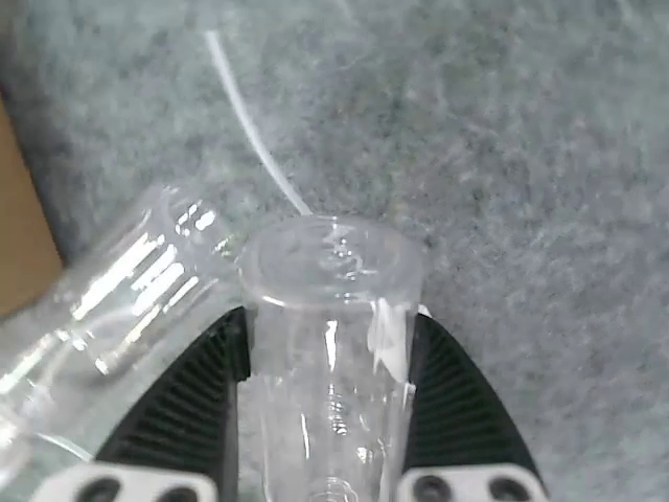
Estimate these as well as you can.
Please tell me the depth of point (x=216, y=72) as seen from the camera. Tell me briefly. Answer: Somewhere near 0.170 metres.
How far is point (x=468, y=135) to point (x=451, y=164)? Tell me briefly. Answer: Best guess: 0.011 metres.
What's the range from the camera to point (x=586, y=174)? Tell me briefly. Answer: Around 0.162 metres.
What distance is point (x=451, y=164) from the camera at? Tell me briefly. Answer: It's about 0.164 metres away.
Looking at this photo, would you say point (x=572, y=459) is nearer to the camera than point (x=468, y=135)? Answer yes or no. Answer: No
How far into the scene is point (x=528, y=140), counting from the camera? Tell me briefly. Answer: Point (x=528, y=140) sits about 0.161 metres away.
